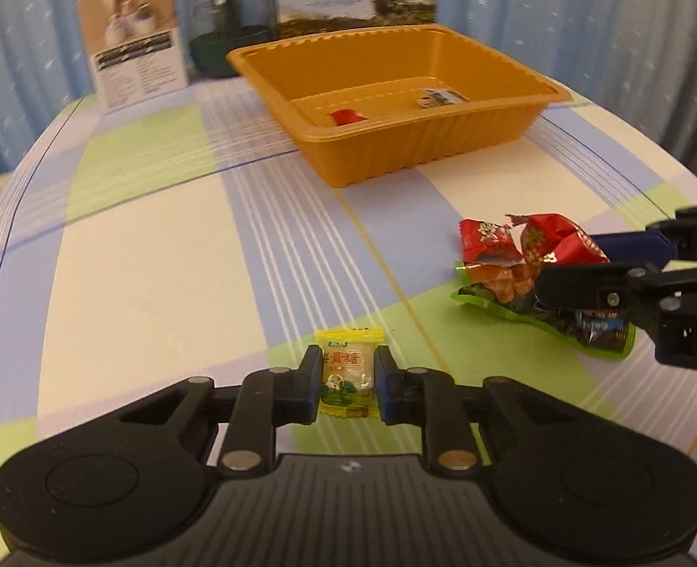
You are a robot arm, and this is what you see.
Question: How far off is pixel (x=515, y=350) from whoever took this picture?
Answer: ~0.178 m

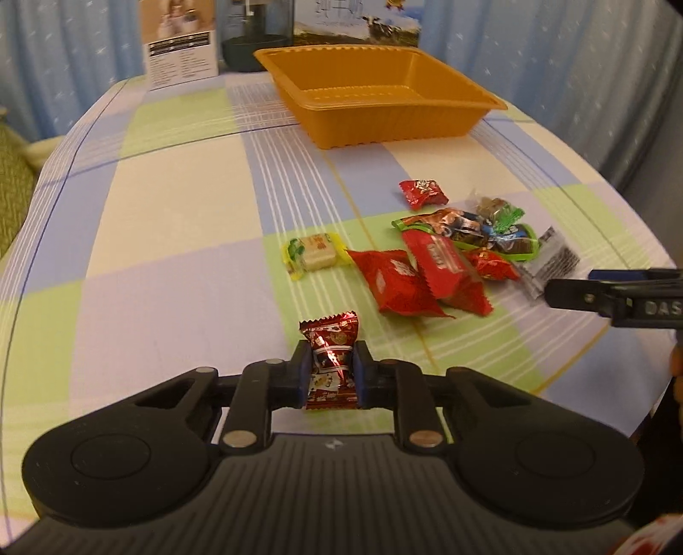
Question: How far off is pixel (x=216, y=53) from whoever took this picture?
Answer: ~0.447 m

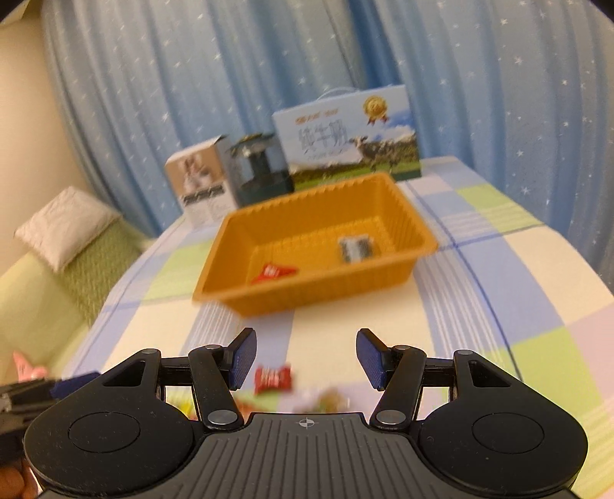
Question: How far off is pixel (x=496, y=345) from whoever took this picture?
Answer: ~0.218 m

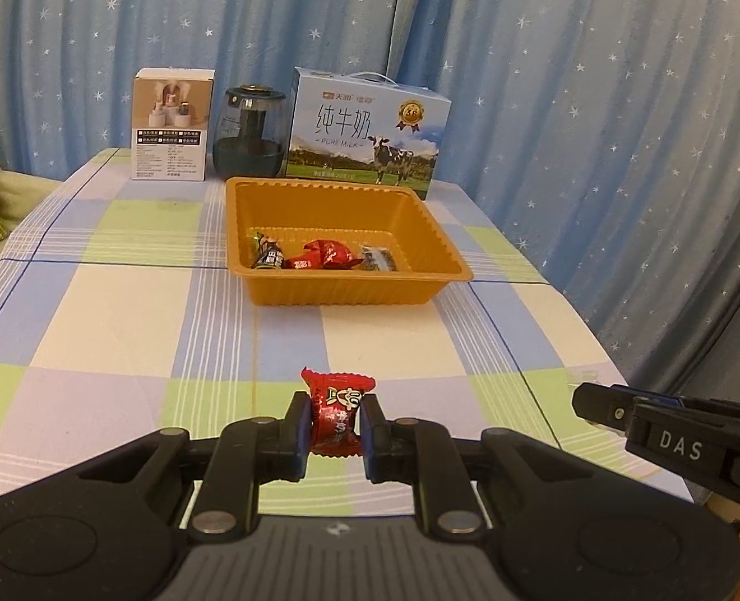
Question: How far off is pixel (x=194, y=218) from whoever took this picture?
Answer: ~0.556 m

